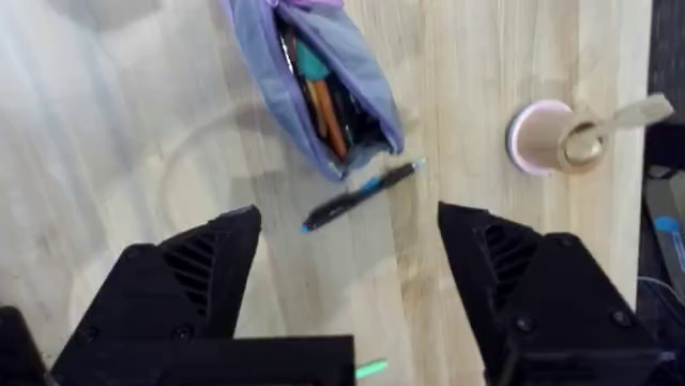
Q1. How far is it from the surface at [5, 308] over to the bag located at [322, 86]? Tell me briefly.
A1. That's roughly 0.370 metres.

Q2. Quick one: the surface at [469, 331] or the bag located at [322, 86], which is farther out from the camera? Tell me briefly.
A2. The surface at [469, 331] is further.

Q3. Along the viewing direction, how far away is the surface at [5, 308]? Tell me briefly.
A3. Approximately 0.376 metres.

